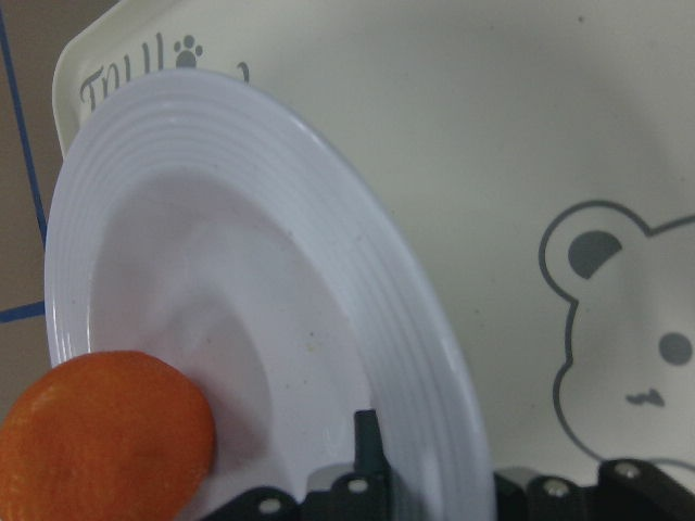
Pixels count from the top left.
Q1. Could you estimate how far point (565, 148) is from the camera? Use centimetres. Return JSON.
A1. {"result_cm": 17.1}

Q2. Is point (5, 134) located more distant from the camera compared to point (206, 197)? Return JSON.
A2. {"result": true}

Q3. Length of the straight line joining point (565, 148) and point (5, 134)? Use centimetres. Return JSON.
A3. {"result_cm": 39.3}

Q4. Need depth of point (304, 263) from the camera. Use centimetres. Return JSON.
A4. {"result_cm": 15.7}

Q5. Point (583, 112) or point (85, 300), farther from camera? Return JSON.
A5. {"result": "point (85, 300)"}

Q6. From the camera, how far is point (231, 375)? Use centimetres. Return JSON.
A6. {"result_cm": 19.8}

